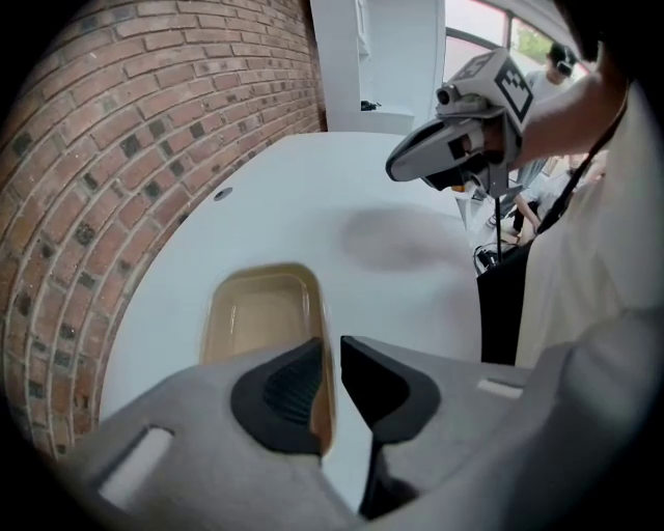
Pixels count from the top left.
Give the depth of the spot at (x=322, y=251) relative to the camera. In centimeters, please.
21 cm
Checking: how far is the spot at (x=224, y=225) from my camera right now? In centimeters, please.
26 cm
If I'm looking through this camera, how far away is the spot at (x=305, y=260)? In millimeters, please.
202 mm
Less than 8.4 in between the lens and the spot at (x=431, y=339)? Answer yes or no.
yes
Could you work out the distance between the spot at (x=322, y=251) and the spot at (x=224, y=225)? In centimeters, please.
21 cm
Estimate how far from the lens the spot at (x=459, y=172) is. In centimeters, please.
16 cm
